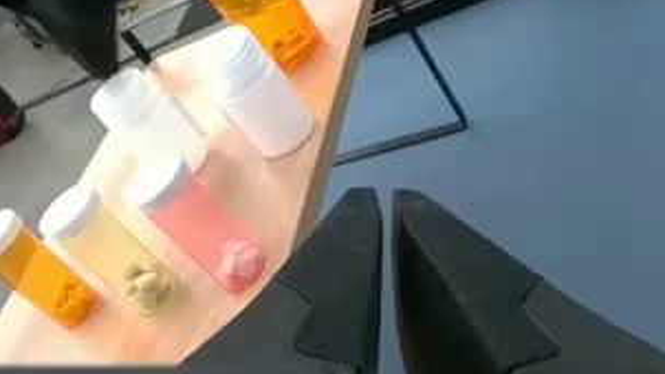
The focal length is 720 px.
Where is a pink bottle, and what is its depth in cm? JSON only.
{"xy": [166, 194], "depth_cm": 26.6}
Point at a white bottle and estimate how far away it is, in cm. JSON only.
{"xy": [254, 91], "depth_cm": 33.3}
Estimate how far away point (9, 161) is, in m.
3.27
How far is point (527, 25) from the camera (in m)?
0.58
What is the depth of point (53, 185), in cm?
281.4
